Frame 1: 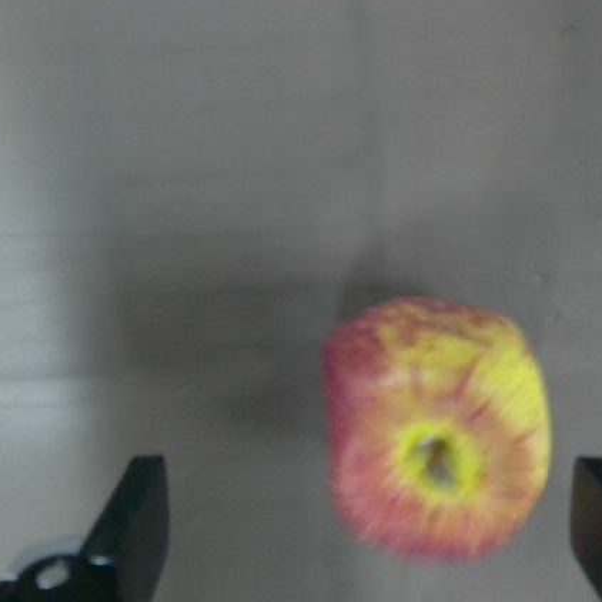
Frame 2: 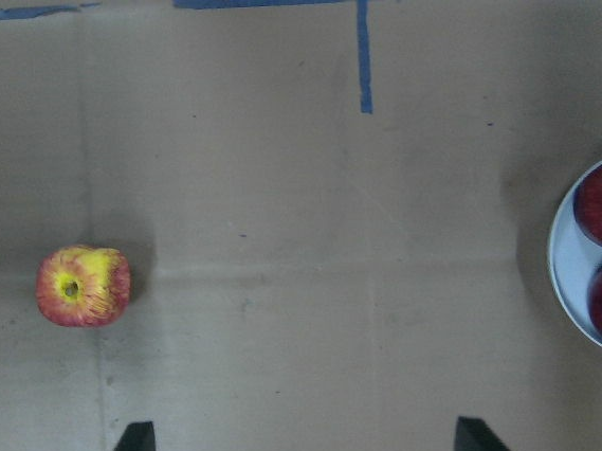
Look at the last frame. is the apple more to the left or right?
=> Left
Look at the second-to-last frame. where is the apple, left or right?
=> Right
